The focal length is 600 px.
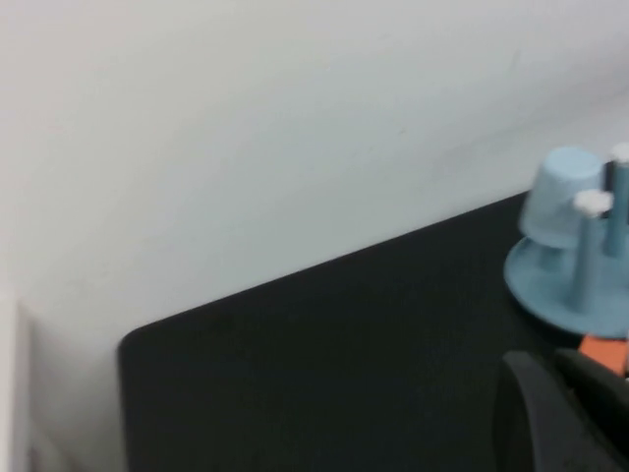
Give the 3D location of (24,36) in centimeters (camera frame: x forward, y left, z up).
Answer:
(48.4, 23.5, 16.5)

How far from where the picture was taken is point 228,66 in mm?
559

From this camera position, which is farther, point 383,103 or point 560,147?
point 560,147

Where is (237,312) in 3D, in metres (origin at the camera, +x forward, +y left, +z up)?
(0.677, 0.090, -0.080)

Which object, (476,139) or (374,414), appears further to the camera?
(476,139)

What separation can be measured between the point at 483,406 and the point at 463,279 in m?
0.168

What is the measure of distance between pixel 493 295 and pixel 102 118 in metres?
0.428

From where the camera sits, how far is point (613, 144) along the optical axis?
2.672 ft

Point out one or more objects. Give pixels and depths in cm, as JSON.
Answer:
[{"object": "stand", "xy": [550, 291], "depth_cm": 63.1}]

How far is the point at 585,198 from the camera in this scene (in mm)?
570

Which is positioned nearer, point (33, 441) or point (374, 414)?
point (374, 414)

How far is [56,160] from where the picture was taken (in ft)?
1.794

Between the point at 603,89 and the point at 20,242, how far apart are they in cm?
69.5

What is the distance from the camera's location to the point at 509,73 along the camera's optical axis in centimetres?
68.7

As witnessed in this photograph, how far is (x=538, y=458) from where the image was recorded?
7.9cm

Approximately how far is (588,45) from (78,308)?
0.650 m

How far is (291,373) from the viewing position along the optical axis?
1.951ft

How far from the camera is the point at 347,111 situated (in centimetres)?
63.3
